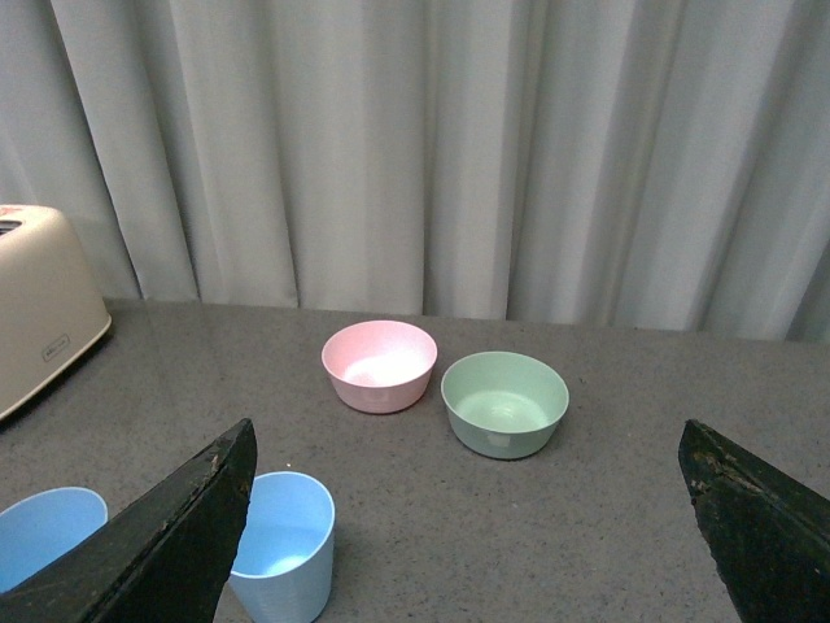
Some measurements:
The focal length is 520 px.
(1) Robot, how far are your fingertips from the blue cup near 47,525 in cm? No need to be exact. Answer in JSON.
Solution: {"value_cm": 36}
